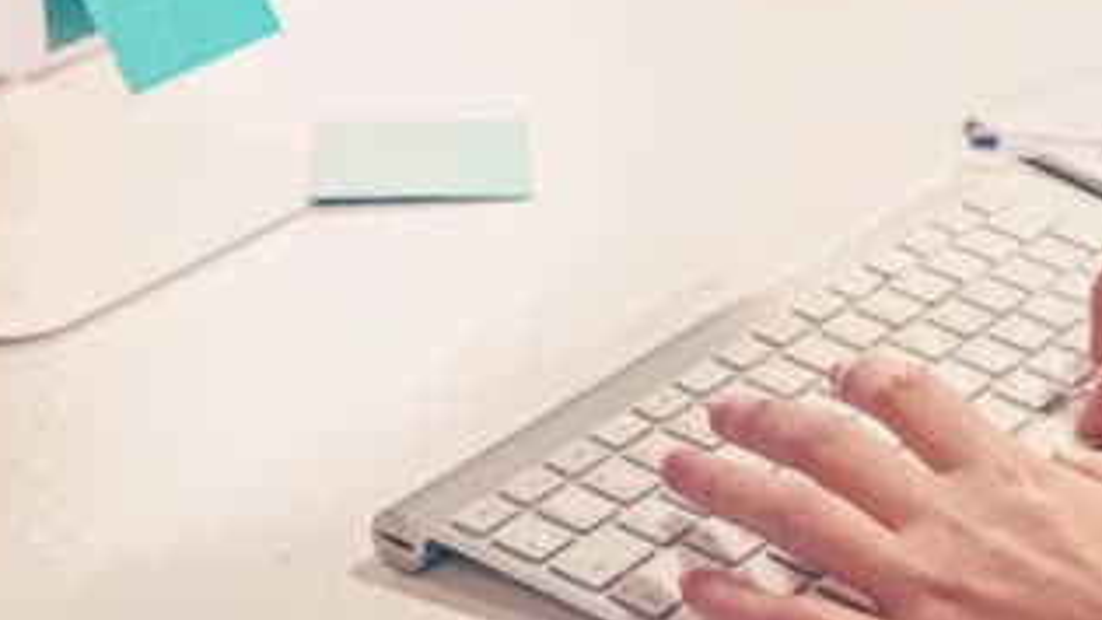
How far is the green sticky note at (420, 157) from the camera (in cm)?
93.1
